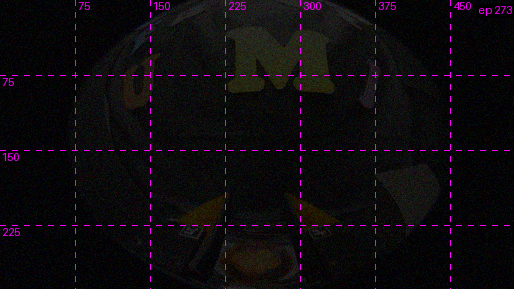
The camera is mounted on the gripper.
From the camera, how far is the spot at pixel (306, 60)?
0.313 metres
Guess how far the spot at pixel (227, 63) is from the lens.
0.327 metres
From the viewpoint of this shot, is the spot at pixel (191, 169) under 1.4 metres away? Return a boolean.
true
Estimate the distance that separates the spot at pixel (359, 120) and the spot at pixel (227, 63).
0.607 metres
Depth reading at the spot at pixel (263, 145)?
0.504 metres
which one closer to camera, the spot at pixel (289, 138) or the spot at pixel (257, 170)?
the spot at pixel (289, 138)
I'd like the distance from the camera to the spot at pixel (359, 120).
0.454 metres
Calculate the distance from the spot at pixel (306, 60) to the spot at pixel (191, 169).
0.722 metres
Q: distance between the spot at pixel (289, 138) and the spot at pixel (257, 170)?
0.221 metres
